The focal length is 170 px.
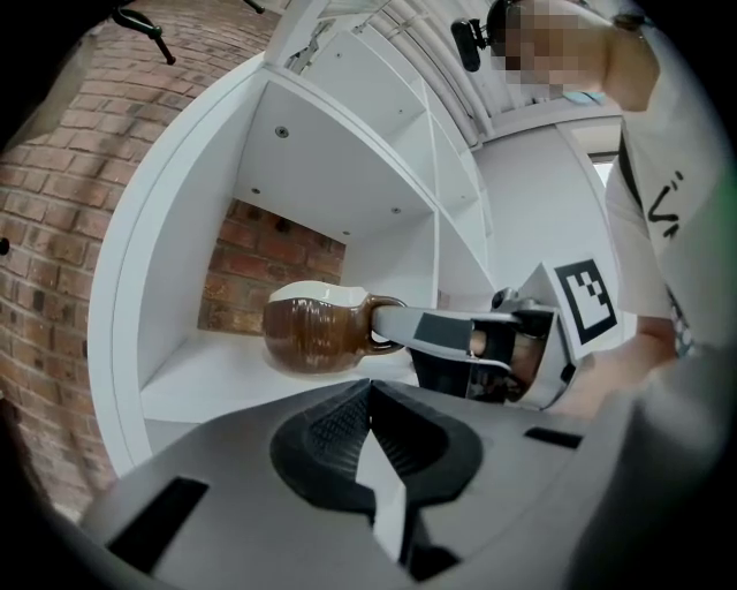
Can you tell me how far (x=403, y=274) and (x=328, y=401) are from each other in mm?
219

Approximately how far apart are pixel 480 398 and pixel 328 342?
0.129m

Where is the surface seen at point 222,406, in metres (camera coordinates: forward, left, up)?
(0.071, 0.083, -0.064)

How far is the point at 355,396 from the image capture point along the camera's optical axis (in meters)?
0.084

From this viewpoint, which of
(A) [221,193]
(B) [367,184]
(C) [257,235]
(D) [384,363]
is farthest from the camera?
(C) [257,235]

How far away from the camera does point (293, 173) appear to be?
19.0 centimetres

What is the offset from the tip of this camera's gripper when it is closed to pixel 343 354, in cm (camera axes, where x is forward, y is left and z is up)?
(2.3, 2.7, 0.6)

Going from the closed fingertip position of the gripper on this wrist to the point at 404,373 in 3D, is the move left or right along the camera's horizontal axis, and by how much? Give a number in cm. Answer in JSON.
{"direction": "right", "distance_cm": 3.7}

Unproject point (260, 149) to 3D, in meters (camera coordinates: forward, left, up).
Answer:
(0.147, 0.123, 0.168)

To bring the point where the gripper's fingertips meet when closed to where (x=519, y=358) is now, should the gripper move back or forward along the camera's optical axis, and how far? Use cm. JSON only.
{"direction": "back", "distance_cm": 2.1}

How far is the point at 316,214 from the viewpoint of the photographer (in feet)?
0.950

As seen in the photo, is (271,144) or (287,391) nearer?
(287,391)

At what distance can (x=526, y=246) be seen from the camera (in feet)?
2.781

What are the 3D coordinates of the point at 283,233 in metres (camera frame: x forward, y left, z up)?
(0.377, 0.199, 0.145)

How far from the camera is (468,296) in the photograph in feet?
2.651

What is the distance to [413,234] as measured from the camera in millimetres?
263

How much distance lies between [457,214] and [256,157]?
0.704m

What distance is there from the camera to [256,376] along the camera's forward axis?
0.390ft

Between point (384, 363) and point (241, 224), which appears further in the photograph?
point (241, 224)

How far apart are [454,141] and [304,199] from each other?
32.31 inches

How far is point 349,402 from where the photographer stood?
0.258ft

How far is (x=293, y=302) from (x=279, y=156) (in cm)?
18.0

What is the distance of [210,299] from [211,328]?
5.9cm

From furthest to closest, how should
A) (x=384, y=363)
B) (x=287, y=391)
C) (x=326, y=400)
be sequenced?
(x=384, y=363)
(x=287, y=391)
(x=326, y=400)

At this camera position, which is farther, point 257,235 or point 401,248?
point 257,235

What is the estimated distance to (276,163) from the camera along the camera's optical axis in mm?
170

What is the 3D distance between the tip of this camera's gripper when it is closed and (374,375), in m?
0.078
